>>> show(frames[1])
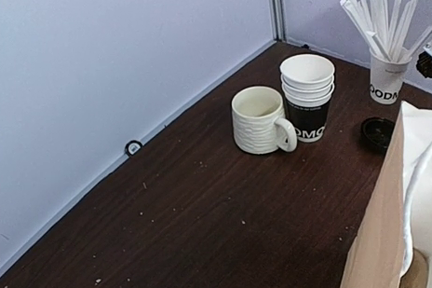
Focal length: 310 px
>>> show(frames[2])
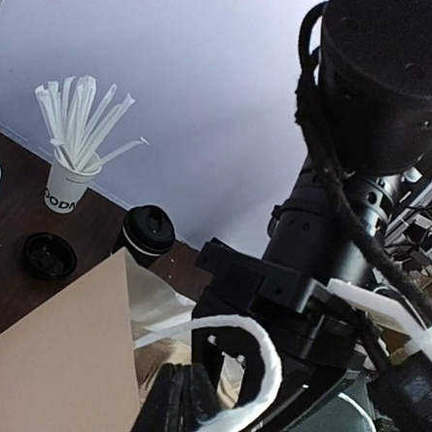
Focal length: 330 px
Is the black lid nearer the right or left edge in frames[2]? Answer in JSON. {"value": "left"}
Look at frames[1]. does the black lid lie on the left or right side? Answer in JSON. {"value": "right"}
